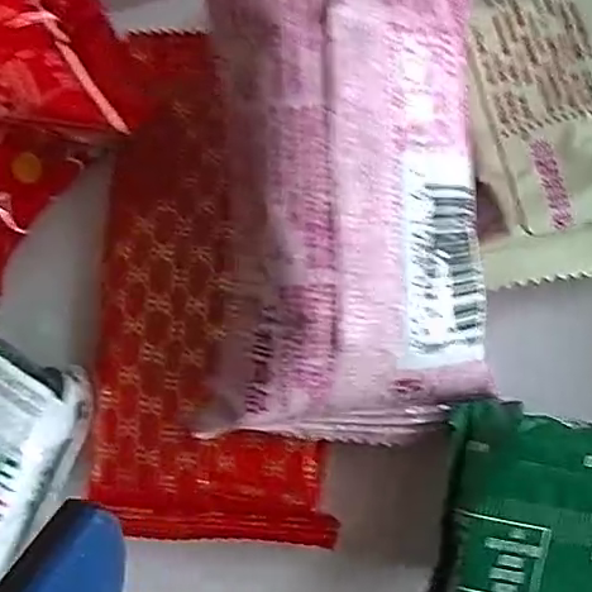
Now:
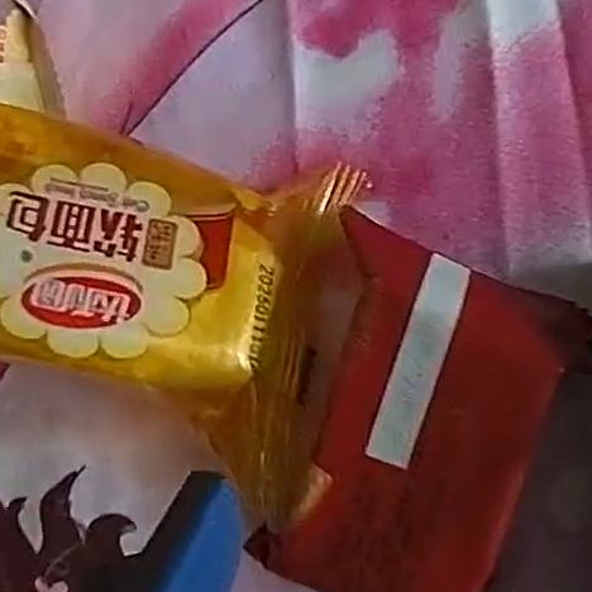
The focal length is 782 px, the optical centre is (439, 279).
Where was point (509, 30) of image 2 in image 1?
out of view
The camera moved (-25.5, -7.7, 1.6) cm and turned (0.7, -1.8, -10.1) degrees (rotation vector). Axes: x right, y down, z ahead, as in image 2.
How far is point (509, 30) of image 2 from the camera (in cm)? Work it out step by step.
Same point in image 1: out of view, so can't triangulate
Depth ≈ 17.9 cm
